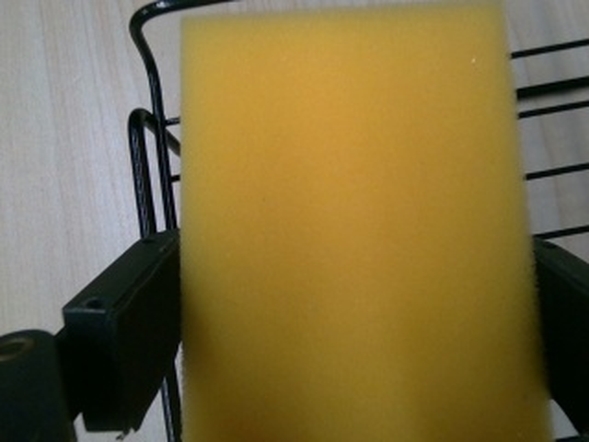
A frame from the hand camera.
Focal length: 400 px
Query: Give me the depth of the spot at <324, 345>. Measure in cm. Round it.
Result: 7 cm.
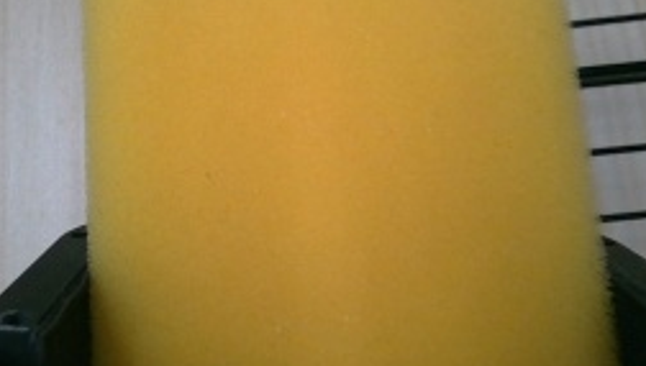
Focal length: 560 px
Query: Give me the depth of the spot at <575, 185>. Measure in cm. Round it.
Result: 8 cm.
